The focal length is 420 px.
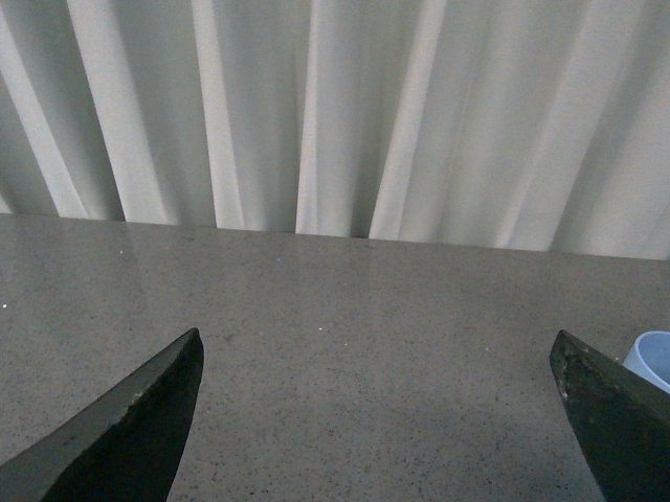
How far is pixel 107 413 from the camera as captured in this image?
0.069m

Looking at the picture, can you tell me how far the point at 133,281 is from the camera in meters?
0.569

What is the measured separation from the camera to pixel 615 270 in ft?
2.038

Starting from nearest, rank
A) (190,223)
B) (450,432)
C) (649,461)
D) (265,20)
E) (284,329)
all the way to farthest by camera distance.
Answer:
(649,461)
(450,432)
(284,329)
(265,20)
(190,223)

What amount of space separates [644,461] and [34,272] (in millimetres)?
702

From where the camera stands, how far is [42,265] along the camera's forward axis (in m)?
0.602

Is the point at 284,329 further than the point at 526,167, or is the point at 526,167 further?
the point at 526,167

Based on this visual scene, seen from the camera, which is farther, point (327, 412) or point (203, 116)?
point (203, 116)

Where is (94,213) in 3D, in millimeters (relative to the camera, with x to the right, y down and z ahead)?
(-410, -74, 709)

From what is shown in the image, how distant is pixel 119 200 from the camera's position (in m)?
0.719

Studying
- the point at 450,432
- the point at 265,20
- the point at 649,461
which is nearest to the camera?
the point at 649,461

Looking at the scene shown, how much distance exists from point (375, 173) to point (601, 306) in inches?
14.27

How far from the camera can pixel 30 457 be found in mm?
61

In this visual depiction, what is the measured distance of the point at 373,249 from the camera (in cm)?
66.2

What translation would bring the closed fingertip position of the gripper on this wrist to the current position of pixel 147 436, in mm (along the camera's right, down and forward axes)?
(-43, 11, -27)

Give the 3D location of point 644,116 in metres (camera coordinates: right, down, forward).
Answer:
(0.409, -0.186, 0.547)

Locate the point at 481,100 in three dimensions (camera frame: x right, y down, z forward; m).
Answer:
(0.197, -0.211, 0.560)

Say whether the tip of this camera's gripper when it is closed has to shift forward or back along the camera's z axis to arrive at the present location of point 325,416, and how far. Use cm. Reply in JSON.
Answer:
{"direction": "forward", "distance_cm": 29.1}

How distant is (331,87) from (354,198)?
0.181m

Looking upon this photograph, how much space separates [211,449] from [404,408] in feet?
0.591

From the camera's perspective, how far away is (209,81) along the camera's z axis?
54.6cm

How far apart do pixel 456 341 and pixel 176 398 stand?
44.1 cm

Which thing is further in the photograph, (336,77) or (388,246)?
(388,246)

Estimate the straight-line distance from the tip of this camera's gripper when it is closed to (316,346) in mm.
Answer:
379

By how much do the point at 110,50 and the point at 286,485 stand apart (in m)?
0.558

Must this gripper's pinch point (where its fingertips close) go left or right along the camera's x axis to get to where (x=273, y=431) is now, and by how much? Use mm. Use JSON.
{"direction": "left", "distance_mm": 64}

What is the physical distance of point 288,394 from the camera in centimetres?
41.3
